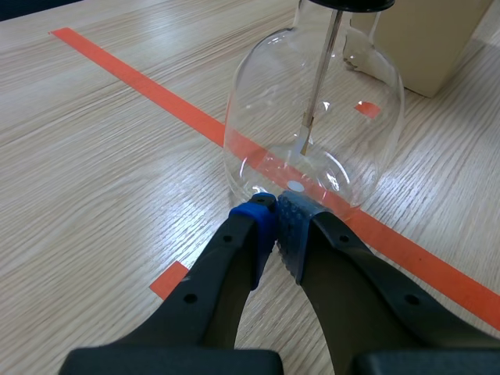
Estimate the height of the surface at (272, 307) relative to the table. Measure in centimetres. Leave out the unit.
0.0
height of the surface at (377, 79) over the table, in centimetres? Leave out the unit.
8.6
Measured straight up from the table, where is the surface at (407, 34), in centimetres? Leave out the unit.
4.5
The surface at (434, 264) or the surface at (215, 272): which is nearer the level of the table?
surface at (434, 264)
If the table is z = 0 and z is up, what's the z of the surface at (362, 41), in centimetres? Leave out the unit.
10.3
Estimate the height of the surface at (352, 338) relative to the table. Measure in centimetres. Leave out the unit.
7.0
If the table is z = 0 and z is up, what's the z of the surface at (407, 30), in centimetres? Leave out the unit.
4.8
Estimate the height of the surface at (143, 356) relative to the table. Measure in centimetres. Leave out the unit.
10.6
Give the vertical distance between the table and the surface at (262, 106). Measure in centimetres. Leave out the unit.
6.9
